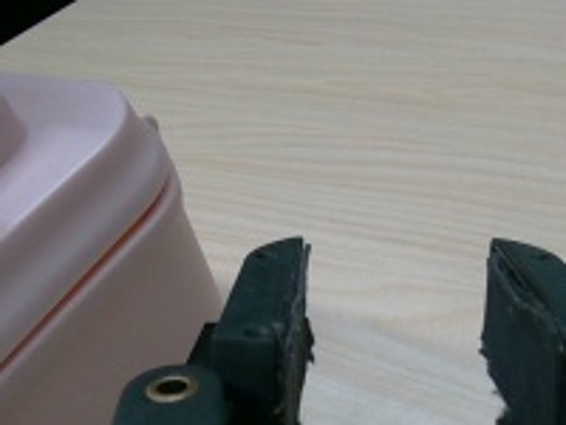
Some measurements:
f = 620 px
- What's the depth to the surface at (374,109)?
A: 15 in B: 11 in
- A
- The surface at (290,160) — depth?
A: 8 in B: 15 in C: 4 in
- B
- From where this photo was taken, how far away is the surface at (193,72)?
A: 5 in B: 2 in C: 19 in D: 10 in
- C
- Is the camera closer to the surface at (193,253) than to the surface at (471,216)?
A: Yes B: No
- A
- What's the camera depth reading for the surface at (26,140)?
A: 4 in B: 11 in C: 5 in D: 8 in
- C
- How far off is the surface at (162,182) from whoever took this picture?
A: 6 in B: 11 in
- A
- What distance separates the surface at (162,182) from the surface at (193,253)?
A: 3 in B: 2 in C: 1 in
- C
